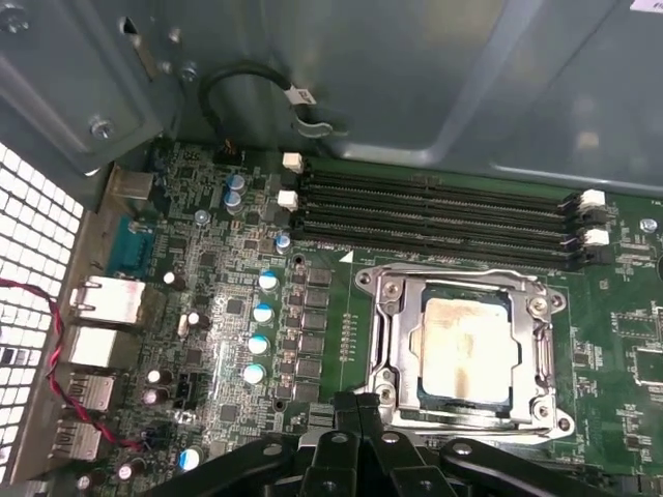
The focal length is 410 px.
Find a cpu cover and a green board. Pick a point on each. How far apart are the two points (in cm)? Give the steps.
Cpu cover: at (539, 357), depth ≈ 18.5 cm
Green board: at (237, 259), depth ≈ 19.6 cm
Difference in the image plane ≈ 14.6 cm
Depth difference = 19.6 - 18.5 = 1.1 cm
Distance = sqrt(difference in the image plane^2 + depth difference^2) = sqrt(14.6^2 + 1.1^2) = 14.6 cm
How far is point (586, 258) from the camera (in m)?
0.19
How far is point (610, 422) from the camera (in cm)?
18.3
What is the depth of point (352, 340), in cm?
18.8
